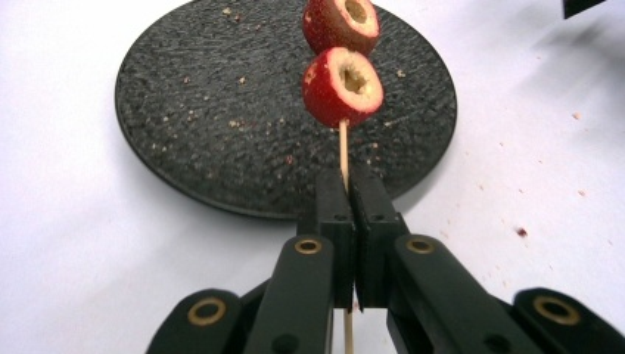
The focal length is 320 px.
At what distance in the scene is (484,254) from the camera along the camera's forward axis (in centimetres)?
17.0

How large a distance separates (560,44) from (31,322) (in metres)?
0.415

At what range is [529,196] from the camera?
193 millimetres

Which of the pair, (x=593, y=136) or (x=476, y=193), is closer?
(x=476, y=193)

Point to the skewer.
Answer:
(342, 151)

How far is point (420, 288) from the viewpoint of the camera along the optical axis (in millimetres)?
58

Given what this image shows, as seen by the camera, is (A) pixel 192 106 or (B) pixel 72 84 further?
(B) pixel 72 84

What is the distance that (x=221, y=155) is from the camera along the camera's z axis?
17.3 centimetres

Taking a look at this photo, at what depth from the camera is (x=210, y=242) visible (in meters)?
0.161

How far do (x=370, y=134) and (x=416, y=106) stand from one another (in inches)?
1.51

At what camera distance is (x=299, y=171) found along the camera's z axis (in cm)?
17.2

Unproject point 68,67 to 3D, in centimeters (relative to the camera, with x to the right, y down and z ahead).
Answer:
(-16.9, -7.6, 21.9)

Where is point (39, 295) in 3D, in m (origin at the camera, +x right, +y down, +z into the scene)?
(-0.122, 0.053, 0.141)

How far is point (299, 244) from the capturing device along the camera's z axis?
73 millimetres

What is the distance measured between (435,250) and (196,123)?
0.156 metres

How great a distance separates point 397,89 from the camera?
216mm

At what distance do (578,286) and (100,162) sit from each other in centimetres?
26.6

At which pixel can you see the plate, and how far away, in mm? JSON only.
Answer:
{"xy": [221, 117], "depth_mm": 191}

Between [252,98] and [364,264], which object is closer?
[364,264]
